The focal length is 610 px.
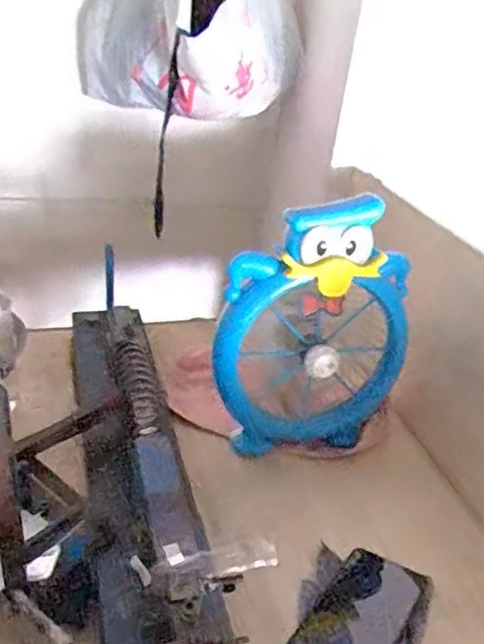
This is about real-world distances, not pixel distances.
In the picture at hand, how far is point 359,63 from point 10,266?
2.446 feet

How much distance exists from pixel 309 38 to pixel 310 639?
0.882 meters

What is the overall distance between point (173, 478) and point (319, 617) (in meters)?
0.204

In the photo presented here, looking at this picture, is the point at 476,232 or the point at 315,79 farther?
the point at 476,232

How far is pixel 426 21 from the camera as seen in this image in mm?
933

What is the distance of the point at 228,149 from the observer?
3.874 ft

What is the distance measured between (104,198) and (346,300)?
755 mm

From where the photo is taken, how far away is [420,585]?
582mm

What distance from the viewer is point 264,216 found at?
140.9cm

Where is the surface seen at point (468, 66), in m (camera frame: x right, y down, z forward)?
(0.394, -0.446, 1.058)

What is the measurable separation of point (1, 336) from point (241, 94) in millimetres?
539

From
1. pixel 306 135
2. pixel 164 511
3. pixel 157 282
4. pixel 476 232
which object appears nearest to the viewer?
pixel 164 511

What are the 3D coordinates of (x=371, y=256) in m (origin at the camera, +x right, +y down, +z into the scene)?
(0.139, -0.071, 0.654)

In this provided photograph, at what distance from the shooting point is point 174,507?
449 mm

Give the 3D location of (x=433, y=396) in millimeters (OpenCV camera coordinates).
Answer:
(224, 87, 719)

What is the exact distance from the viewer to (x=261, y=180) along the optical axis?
129.7 cm

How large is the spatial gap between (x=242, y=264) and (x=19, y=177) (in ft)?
2.259

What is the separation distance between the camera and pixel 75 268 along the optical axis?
1.363 meters

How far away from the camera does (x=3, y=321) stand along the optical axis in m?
0.686

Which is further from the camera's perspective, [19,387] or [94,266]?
[94,266]

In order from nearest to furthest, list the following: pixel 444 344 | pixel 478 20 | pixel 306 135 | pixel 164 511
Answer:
pixel 164 511, pixel 444 344, pixel 478 20, pixel 306 135

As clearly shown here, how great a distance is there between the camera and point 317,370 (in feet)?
2.242
